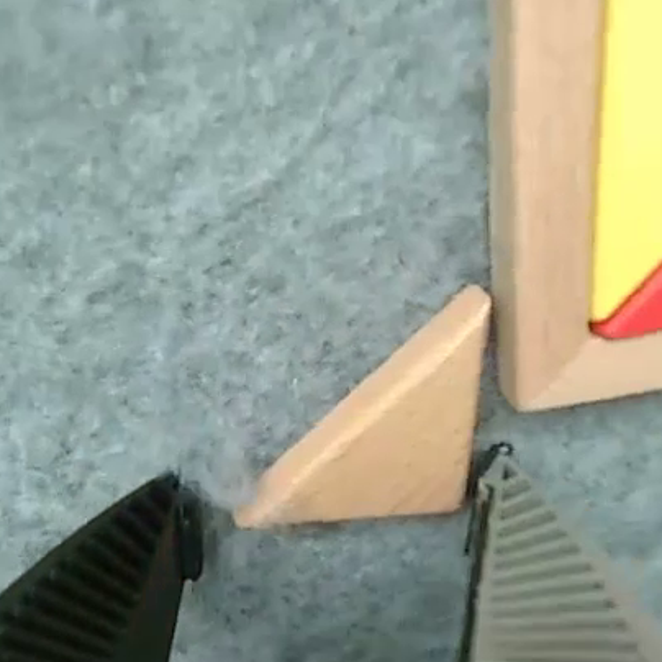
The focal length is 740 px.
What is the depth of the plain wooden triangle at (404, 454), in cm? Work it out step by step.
True span ≈ 2.4 cm
Edge pixels: (349, 395), (454, 508)
Span in the image = √((454 − 349)² + (508 − 395)²) = 154 px
Distance = focal length × true span / span in the image = 740 × 2.4 / 154 = 11.5 cm
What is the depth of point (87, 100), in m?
0.093
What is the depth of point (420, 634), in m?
0.134
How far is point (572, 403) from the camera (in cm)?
10.4
